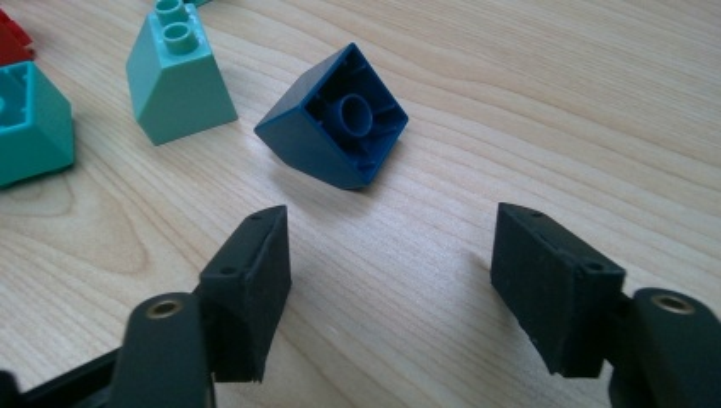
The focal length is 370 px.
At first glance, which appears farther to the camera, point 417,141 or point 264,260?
point 417,141

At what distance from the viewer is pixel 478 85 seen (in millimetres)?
147

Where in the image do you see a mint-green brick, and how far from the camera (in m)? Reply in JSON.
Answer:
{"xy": [177, 80], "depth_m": 0.118}

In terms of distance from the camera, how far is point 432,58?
0.512ft

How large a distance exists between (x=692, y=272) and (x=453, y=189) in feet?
0.24

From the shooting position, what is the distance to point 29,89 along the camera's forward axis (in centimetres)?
11.4

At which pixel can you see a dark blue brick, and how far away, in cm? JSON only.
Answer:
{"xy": [335, 119], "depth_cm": 10.9}

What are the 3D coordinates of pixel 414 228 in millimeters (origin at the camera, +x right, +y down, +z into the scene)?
(17, 8, 115)

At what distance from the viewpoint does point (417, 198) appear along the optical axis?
12.1 centimetres

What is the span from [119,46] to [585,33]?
0.21 m

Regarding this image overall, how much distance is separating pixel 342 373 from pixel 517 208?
59mm

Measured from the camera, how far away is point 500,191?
122 millimetres

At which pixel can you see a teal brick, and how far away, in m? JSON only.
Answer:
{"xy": [28, 119], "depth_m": 0.109}

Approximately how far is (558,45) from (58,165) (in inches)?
7.84

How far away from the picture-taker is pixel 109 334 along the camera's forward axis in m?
0.10

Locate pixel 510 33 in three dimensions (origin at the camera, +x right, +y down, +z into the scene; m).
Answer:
(0.068, -0.076, 0.164)

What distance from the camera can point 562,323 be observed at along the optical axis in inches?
2.59

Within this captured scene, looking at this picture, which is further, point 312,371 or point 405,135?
point 405,135

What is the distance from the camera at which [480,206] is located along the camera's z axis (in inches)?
4.68
